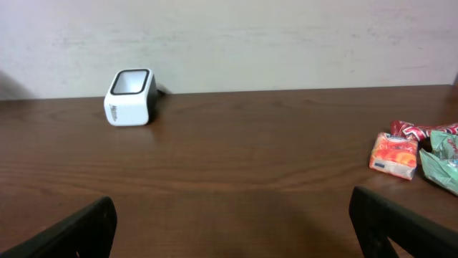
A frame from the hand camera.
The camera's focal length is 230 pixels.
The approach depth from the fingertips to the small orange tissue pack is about 21.4 cm.
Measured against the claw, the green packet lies right.
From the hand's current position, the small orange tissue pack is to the right.
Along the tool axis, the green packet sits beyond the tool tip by 18.0 cm.
